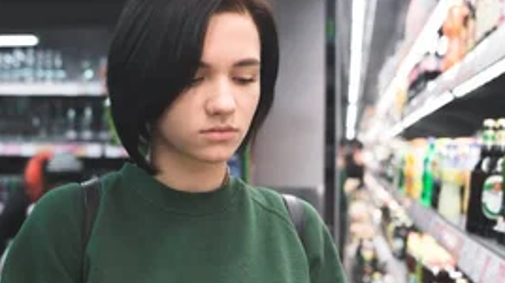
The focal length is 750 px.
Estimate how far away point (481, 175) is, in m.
2.42
